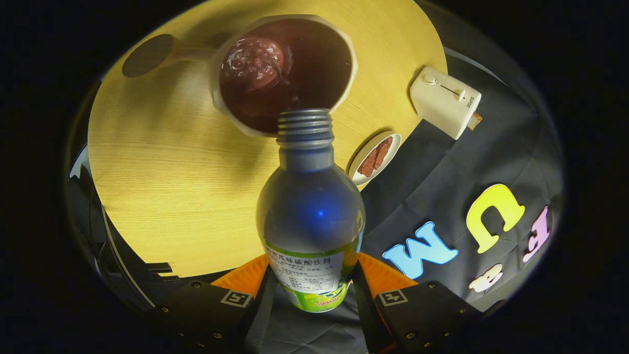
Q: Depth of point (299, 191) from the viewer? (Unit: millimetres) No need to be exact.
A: ~75 millimeters
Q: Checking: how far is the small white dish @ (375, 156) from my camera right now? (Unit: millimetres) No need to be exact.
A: ~440 millimeters
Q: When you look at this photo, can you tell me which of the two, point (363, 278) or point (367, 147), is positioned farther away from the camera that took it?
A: Point (367, 147)
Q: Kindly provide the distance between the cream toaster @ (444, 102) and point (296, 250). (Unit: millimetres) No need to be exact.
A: ~411 millimeters
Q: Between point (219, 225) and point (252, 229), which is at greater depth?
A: Point (252, 229)
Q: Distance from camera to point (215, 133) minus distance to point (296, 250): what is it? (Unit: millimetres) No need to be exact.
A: ~96 millimeters
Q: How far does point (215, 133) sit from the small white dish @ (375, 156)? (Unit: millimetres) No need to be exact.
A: ~390 millimeters
